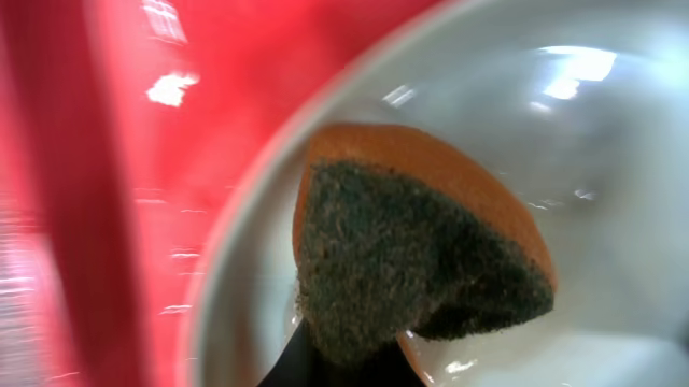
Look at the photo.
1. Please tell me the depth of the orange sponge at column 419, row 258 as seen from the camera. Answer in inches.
2.9
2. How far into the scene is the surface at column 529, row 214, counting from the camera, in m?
0.098
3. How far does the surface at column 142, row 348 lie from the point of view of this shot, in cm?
9.5
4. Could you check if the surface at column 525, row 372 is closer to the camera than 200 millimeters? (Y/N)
Y
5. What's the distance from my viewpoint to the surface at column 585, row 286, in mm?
111
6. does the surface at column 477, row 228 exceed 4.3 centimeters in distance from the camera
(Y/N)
Y
